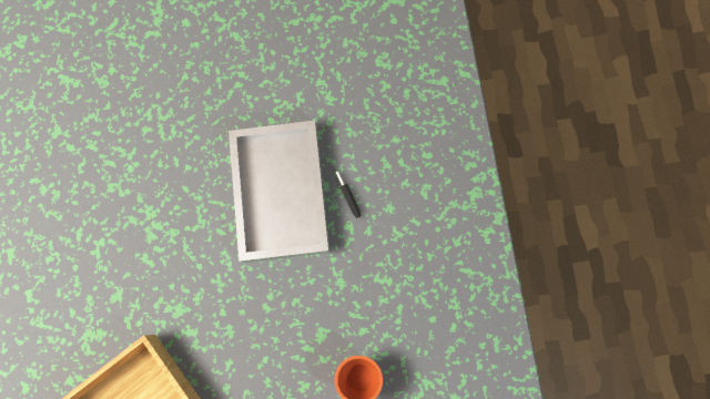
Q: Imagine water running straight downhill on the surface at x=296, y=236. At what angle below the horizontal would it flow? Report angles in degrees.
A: 0
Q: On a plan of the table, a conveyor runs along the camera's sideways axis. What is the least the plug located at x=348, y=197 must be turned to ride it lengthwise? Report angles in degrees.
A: 65
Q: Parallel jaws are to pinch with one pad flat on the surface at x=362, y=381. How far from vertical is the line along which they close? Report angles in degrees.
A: 0
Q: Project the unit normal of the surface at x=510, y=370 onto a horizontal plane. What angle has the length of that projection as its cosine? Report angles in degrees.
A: 90
